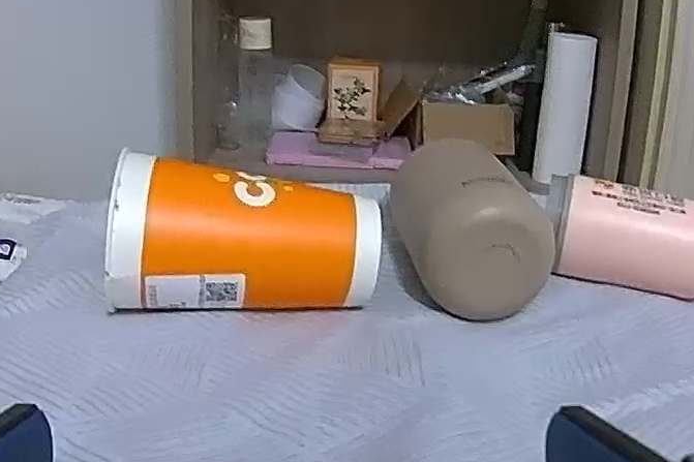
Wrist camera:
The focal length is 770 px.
> On which side should I place a label so it stays clear of the orange paper cup, right or left?
Right
> Facing the camera, which way do I nudge the pink bottle at (617, 235) so it gets nearer the orange paper cup, my right or left?
Right
